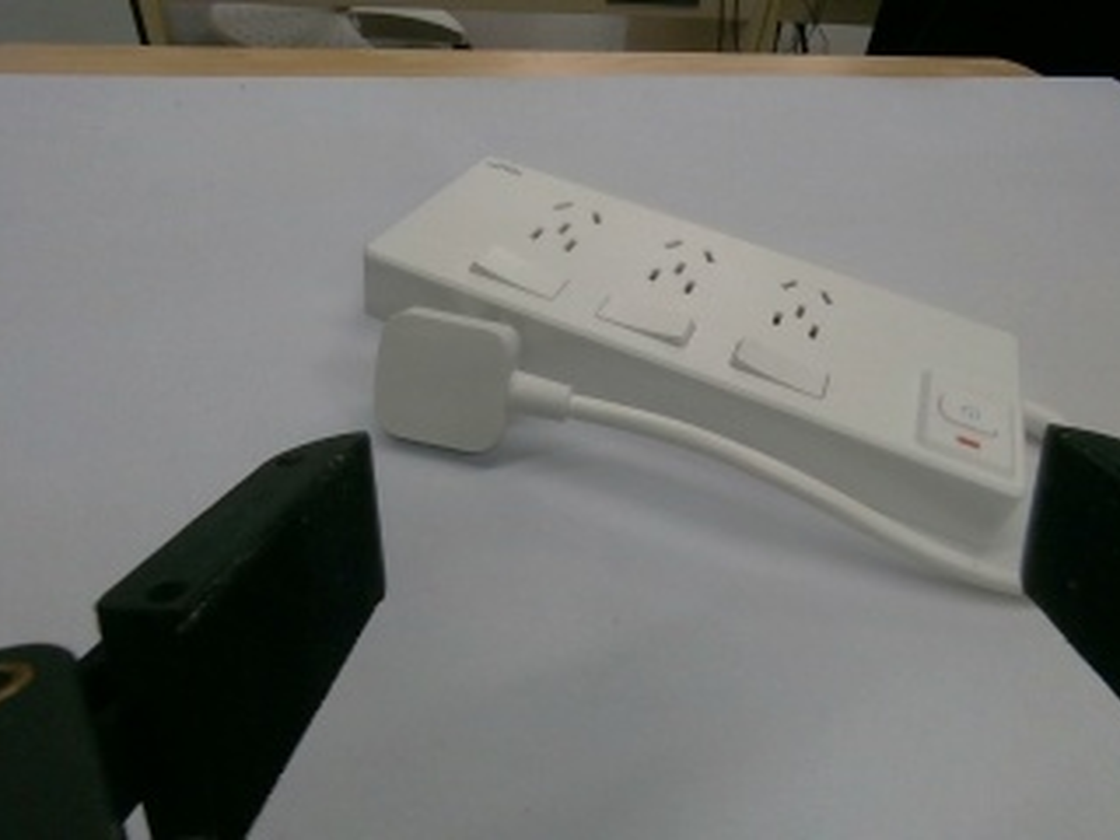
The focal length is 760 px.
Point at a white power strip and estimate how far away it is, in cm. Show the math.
Location: (691, 327)
Opposite edges: (411, 216), (1024, 455)
Size in pixels = sqrt((1024 - 411)^2 + (455 - 216)^2) = 658 px
Physical size: about 20.9 cm
Distance = focal length * physical size / size in pixels = 760 * 20.9 / 658 = 24.1 cm
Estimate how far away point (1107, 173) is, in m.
0.479
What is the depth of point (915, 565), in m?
0.215
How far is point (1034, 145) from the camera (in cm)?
49.6
